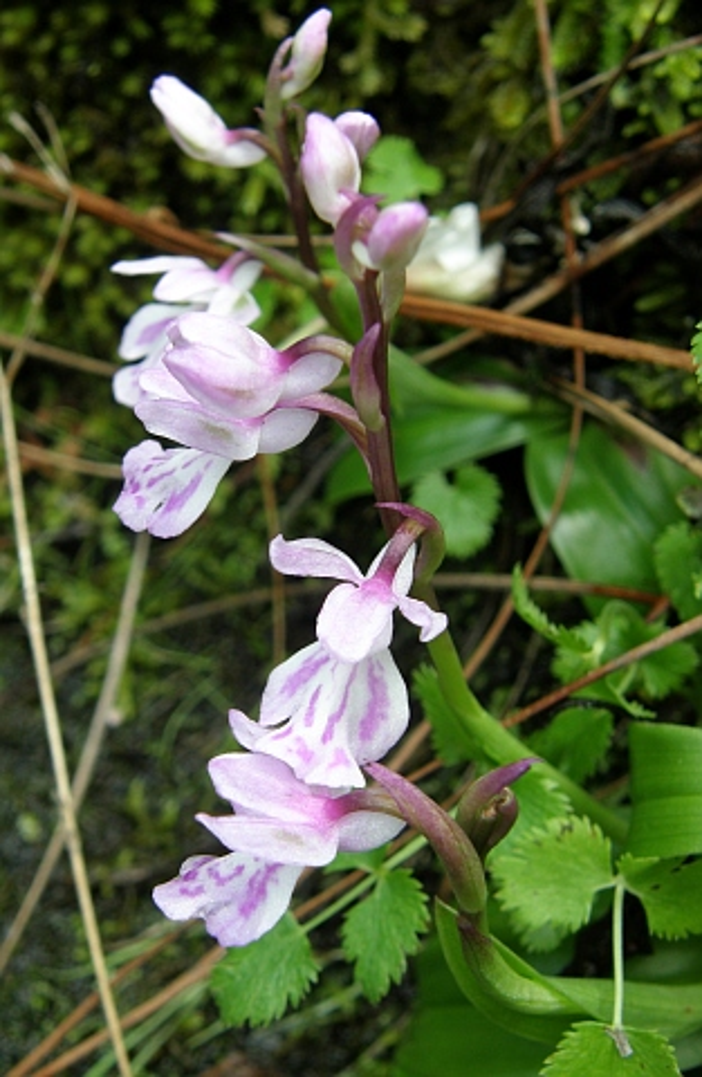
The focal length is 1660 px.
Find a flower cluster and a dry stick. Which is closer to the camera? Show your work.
Flower cluster: pixel (276, 413), depth: about 14.8 cm
Dry stick: pixel (534, 333), depth: about 20.4 cm
Comparison: 14.8 < 20.4
Closer: flower cluster
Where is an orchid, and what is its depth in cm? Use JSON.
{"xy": [339, 669], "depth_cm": 14.6}
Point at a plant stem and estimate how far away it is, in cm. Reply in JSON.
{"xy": [496, 734], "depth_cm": 16.6}
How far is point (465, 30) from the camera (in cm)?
22.6
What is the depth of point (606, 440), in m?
0.208
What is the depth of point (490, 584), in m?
0.213
